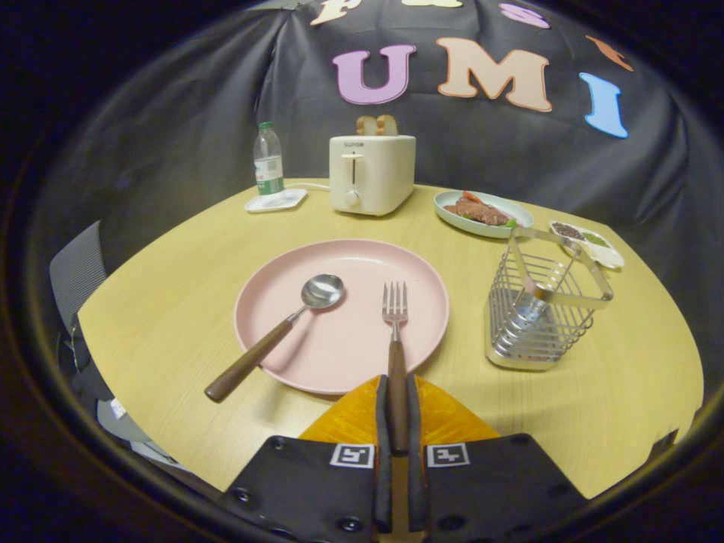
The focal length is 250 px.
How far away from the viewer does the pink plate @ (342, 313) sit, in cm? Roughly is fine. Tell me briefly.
24 centimeters.
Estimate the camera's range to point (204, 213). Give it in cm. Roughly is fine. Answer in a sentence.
That's 56 centimeters.
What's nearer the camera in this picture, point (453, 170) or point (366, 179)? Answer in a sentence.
The nearer one is point (366, 179).
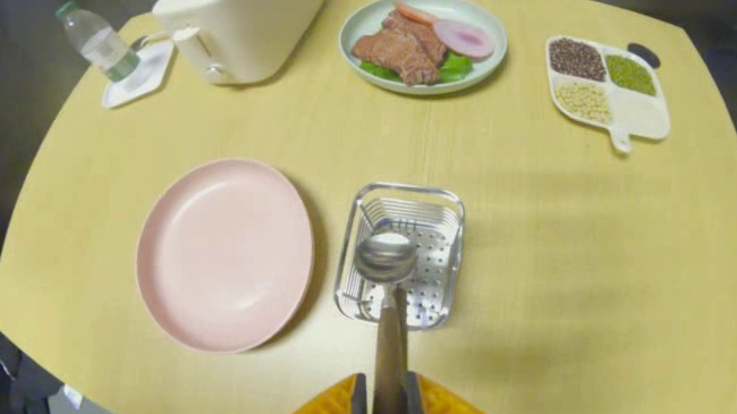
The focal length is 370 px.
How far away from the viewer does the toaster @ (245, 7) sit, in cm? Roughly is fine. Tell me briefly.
33 centimeters.
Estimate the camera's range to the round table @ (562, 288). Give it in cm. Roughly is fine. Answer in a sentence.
That's 30 centimeters.
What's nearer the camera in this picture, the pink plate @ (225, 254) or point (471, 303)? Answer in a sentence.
The nearer one is point (471, 303).
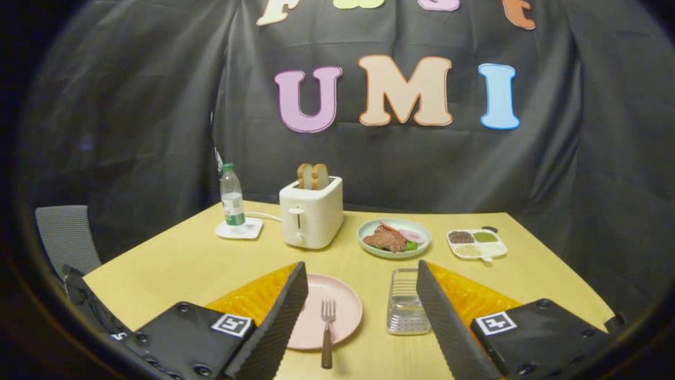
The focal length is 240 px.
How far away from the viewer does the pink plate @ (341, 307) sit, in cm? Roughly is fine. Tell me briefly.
38 centimeters.
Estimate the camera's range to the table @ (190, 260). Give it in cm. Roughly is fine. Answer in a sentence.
That's 49 centimeters.
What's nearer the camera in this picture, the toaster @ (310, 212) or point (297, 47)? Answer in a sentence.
The nearer one is the toaster @ (310, 212).
